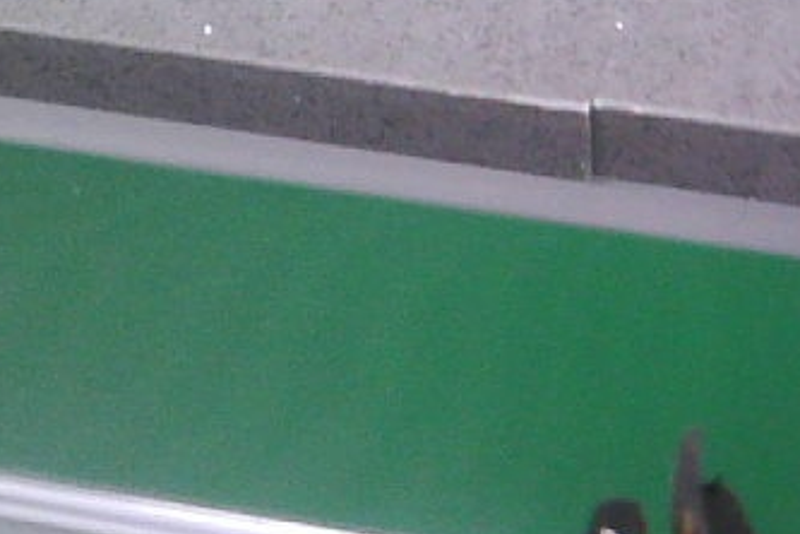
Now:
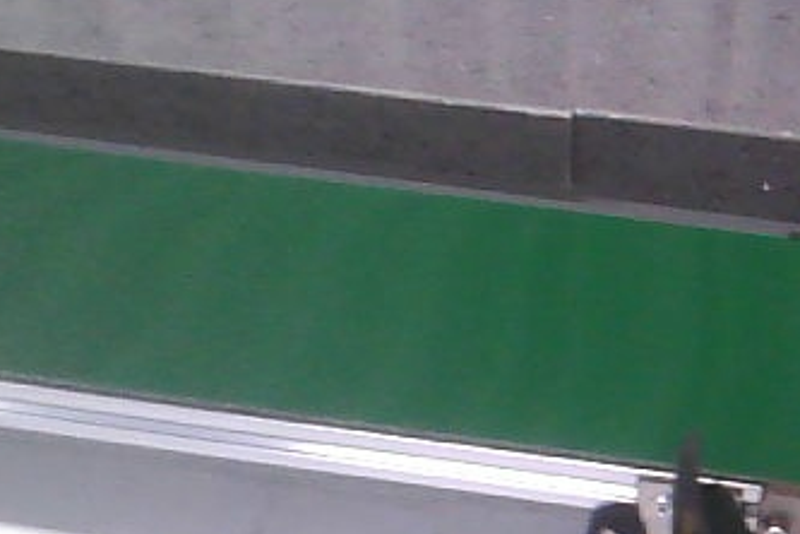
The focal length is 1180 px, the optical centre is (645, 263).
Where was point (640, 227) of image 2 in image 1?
[666, 251]
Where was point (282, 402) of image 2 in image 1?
[274, 509]
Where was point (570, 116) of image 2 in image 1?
[588, 110]
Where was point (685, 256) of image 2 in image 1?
[716, 292]
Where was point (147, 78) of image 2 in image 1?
[121, 57]
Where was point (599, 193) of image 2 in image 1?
[623, 185]
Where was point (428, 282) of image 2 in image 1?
[433, 335]
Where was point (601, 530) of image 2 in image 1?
on the gripper
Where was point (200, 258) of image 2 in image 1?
[185, 304]
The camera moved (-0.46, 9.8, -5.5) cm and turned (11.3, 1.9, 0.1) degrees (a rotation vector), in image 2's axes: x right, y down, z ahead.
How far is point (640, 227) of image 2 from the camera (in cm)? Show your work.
In image 1: (666, 251)
Lens distortion: small
Without the rotation = (666, 251) rotated by (-11.3, -1.9, -0.1) degrees = (627, 486)
Parallax in y = 486 - 227 = 259 px
Pixels from centre = 486 - 263 = 223 px
Depth = (focal length * move down - pixels from centre * move ahead) / parallax = (1180 * 9.8 - 223 * (-5.5)) / 259 = (11564 - (-1226.5)) / 259 = 12790.5 / 259 = 49.4 cm
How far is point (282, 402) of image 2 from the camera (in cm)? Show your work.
In image 1: (274, 509)
Lens distortion: small
Without the rotation = (274, 509) rotated by (-11.3, -1.9, -0.1) degrees = (205, 771)
Parallax in y = 771 - 402 = 369 px
Pixels from centre = 771 - 263 = 508 px
Depth = (focal length * move down - pixels from centre * move ahead) / parallax = (1180 * 9.8 - 508 * (-5.5)) / 369 = (11564 - (-2794)) / 369 = 14358 / 369 = 38.9 cm
